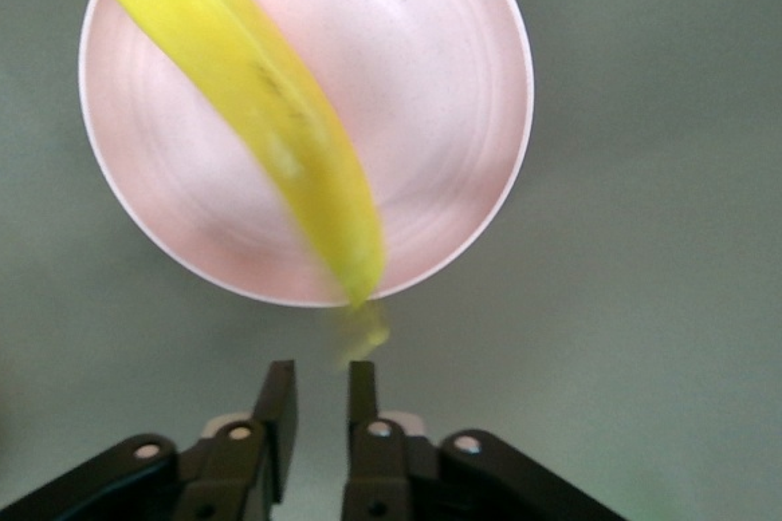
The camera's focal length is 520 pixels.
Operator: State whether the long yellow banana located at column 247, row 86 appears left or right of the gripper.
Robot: Left
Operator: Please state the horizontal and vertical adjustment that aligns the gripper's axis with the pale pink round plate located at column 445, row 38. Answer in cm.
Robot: Right: 5 centimeters, then up: 12 centimeters
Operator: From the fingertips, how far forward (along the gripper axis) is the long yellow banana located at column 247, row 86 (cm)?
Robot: About 3 centimeters
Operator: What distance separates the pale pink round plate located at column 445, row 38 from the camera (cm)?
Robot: About 23 centimeters
